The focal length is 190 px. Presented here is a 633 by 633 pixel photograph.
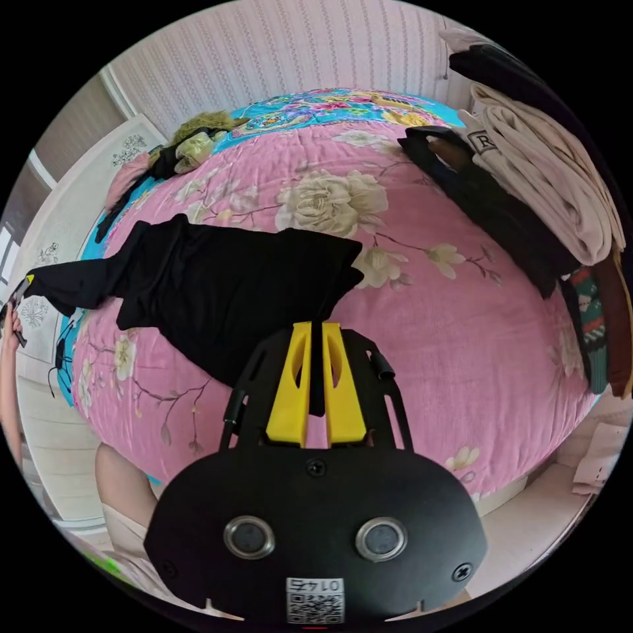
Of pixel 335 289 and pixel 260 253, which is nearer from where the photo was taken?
pixel 335 289

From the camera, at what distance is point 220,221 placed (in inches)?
10.02

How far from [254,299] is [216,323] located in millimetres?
51

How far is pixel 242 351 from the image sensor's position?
0.174m

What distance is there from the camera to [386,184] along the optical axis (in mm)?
219

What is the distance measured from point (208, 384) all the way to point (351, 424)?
0.552 ft

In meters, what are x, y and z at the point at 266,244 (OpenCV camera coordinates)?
(-0.058, -0.097, 0.212)

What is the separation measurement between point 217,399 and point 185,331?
3.54 inches

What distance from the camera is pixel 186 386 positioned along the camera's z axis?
0.570 feet

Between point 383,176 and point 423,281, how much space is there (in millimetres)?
197

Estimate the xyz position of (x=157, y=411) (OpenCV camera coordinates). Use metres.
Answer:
(-0.201, 0.114, 0.171)

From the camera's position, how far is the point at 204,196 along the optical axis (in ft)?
0.928

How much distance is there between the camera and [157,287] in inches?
8.54

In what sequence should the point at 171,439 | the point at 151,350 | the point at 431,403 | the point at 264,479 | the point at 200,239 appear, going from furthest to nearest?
the point at 200,239, the point at 151,350, the point at 171,439, the point at 431,403, the point at 264,479

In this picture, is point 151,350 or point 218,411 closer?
point 218,411

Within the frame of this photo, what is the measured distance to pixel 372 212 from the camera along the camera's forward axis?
205 mm

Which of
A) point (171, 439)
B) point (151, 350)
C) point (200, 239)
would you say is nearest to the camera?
point (171, 439)

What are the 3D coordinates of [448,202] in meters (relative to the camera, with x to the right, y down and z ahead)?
(0.204, -0.183, 0.200)

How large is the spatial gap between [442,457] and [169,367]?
31.3 centimetres

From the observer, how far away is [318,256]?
188 millimetres

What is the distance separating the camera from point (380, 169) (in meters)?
0.230

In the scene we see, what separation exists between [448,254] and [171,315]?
348 mm

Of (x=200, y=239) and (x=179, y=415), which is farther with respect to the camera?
(x=200, y=239)
